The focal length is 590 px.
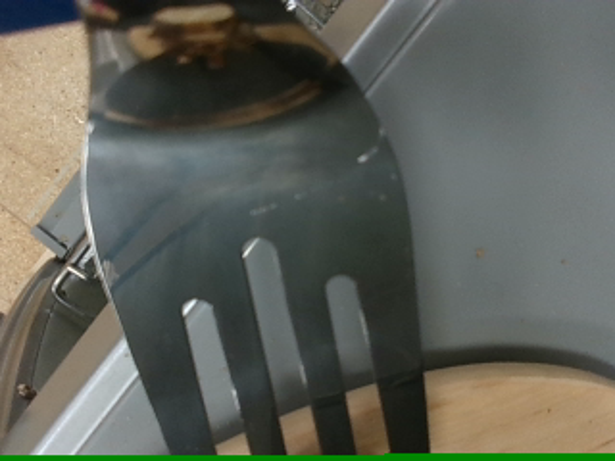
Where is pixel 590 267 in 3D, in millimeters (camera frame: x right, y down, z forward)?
(73, 11, 157)

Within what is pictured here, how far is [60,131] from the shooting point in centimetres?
36.7

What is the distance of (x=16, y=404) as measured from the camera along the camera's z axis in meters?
0.191

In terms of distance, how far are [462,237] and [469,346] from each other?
30 millimetres

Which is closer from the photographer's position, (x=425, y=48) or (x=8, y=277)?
(x=425, y=48)

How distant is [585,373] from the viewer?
0.495 ft

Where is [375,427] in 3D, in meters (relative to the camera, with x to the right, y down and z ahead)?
(0.012, 0.042, 0.124)

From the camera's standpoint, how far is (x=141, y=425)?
0.504ft

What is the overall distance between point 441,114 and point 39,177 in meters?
0.307

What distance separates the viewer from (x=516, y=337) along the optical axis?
0.159 metres

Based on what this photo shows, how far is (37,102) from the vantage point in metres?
0.362

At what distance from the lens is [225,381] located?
150 mm

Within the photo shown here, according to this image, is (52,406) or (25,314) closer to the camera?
(52,406)

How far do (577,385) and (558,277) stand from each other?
0.028 metres

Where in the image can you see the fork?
(241, 212)

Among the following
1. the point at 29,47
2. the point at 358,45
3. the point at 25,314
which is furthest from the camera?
the point at 29,47

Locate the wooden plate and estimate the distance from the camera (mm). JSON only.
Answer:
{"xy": [504, 394], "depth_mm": 144}

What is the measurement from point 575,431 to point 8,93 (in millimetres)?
353

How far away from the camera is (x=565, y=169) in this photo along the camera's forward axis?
15.0 cm
